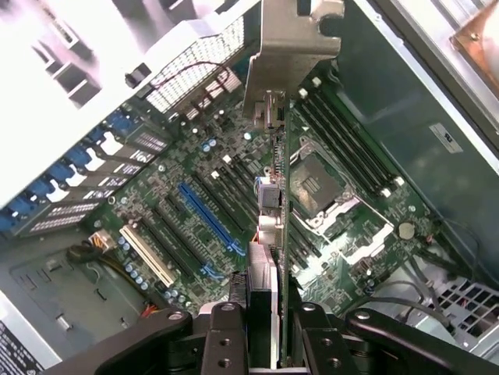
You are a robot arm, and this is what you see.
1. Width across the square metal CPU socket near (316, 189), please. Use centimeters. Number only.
5.8
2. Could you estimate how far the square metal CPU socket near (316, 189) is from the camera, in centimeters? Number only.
36.0
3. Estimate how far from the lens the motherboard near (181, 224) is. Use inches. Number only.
14.2
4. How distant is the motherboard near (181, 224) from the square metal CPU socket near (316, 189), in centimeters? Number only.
16.3
